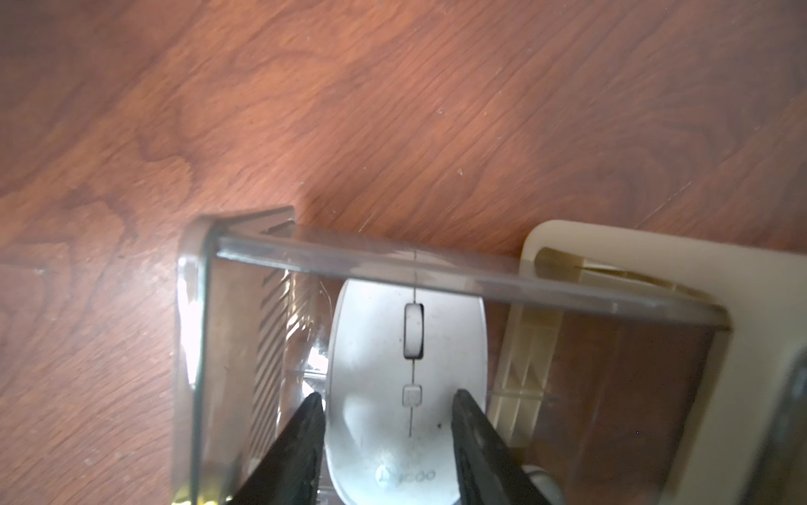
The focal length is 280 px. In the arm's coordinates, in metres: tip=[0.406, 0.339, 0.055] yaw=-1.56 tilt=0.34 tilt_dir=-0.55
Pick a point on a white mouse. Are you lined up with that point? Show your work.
White mouse: at (406, 371)
Where the gripper would land: (395, 411)
Gap right in the image ~ 0.003 m
Gap up in the image ~ 0.015 m
Image right, in the arm's axes = (cos(yaw), sin(yaw)) = (cos(-1.56), sin(-1.56)) = (0.011, -1.000)
Image up, in the arm's axes = (-sin(yaw), cos(yaw)) = (1.000, 0.011)
Move = gap right * image right + gap up * image up = 0.003 * (0.011, -1.000) + 0.015 * (1.000, 0.011) = (0.015, -0.003) m
Goal = tip + move = (0.406, 0.339) + (0.015, -0.003) = (0.421, 0.336) m
Length of the move = sqrt(0.015**2 + (-0.003)**2) = 0.015 m
Lined up (within 0.02 m)? 0.015 < 0.02, so yes
